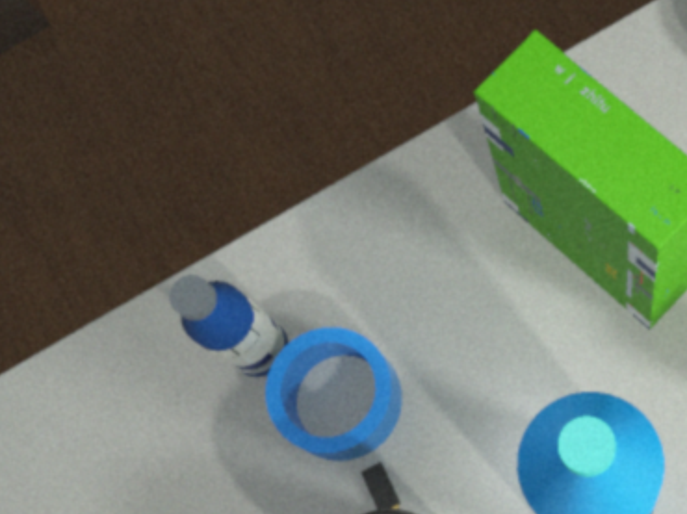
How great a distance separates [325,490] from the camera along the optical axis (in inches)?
36.81

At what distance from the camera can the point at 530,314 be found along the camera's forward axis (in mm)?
940

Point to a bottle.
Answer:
(227, 323)

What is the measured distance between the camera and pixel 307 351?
93.1 cm

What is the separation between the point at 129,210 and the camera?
181.5cm

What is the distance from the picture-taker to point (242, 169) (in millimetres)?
1793

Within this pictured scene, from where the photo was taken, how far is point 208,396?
3.223 ft
